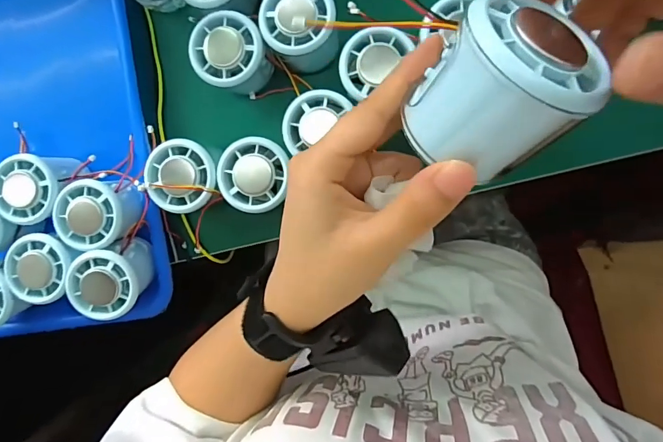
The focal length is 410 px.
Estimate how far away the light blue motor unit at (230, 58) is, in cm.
33.4
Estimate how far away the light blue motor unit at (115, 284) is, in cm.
34.0
